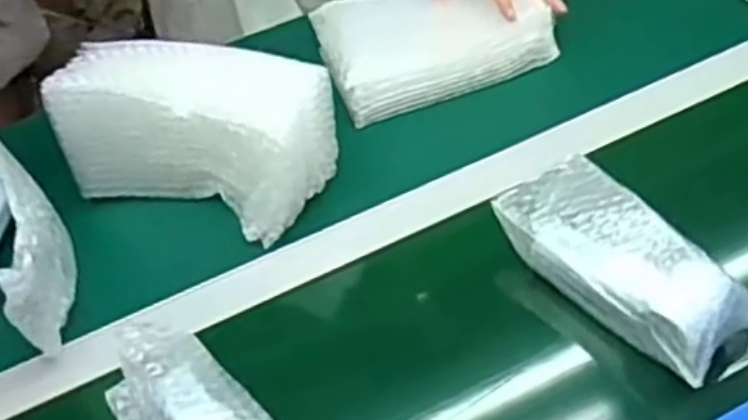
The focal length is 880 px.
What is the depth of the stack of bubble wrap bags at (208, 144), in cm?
73.4
